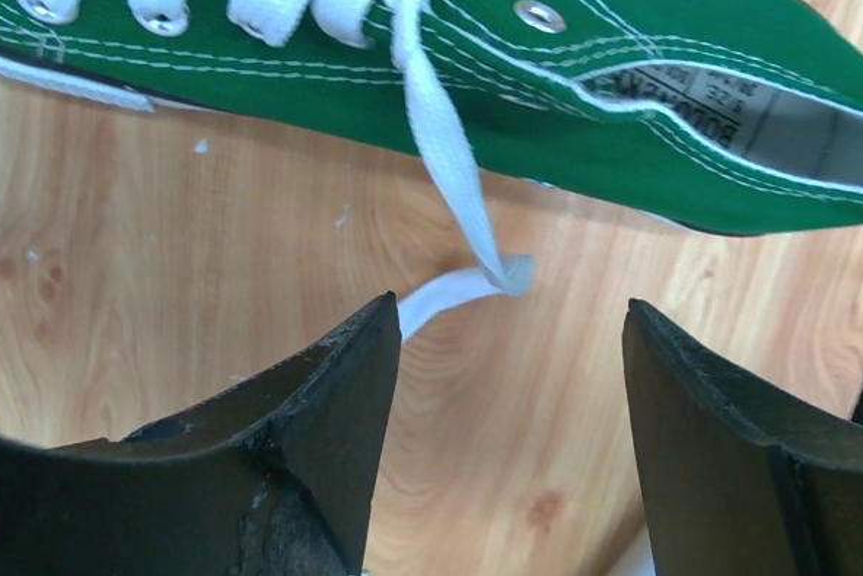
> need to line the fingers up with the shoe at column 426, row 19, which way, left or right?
Left
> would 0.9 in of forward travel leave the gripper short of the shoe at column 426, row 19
No
